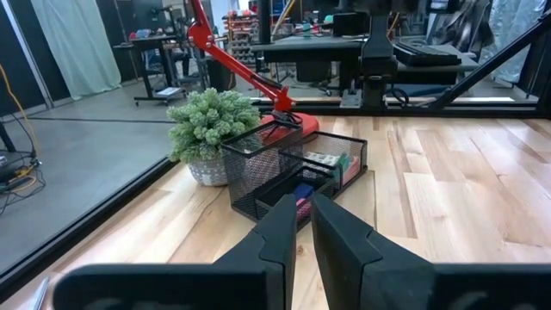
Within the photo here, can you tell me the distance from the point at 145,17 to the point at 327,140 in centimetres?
402.8

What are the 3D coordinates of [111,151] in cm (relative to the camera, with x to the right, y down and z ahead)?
(-144.7, -4.5, 240.6)

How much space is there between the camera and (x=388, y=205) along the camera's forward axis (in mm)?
360

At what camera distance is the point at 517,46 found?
1.894ft

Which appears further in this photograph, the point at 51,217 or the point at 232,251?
the point at 51,217

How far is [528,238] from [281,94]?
18.50 inches

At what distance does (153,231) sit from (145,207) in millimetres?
62

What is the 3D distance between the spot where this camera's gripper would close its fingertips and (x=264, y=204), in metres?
0.24

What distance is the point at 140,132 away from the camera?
108.11 inches

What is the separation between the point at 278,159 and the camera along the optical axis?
0.38m

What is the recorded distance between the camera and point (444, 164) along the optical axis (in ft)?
1.46

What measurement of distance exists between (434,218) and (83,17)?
4.87 meters

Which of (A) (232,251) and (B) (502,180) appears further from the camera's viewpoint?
(B) (502,180)

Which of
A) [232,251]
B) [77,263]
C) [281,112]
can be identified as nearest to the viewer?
[232,251]

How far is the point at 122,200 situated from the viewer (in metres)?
0.41

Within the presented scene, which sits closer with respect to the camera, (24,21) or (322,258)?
(322,258)

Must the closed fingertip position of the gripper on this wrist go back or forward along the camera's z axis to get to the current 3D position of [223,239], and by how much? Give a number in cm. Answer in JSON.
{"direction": "forward", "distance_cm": 21.2}

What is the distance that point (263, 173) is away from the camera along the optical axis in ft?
1.17

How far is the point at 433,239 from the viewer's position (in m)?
0.30

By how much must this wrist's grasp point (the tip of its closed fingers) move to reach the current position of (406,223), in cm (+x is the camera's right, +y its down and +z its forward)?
(14.1, 5.9, 21.6)

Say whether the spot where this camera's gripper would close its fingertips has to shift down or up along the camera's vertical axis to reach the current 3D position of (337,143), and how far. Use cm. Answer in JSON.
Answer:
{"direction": "up", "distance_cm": 4.2}

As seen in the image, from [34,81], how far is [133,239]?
442.4 cm

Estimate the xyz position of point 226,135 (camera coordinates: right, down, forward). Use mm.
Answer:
(-70, -30, 386)

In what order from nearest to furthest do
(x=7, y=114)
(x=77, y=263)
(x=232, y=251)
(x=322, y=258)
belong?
(x=232, y=251)
(x=322, y=258)
(x=77, y=263)
(x=7, y=114)

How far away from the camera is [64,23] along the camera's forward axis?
3619 millimetres

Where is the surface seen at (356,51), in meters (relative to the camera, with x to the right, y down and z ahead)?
(0.268, -0.360, 0.944)

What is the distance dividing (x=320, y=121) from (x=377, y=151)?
0.615 ft
